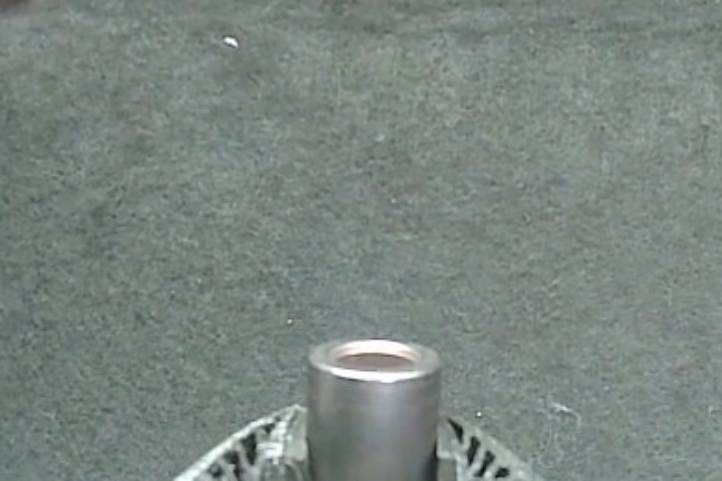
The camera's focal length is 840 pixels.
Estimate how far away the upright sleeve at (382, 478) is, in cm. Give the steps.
Real span ≈ 1.8 cm
Edges: (311, 478), (437, 479)
Apparent span = √((437 - 311)² + (479 - 478)²) = 126 px
Depth = focal length · real span / apparent span = 840 · 1.8 / 126 = 12.0 cm
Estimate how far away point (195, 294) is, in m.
0.236
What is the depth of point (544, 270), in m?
0.225
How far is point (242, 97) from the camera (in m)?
0.249
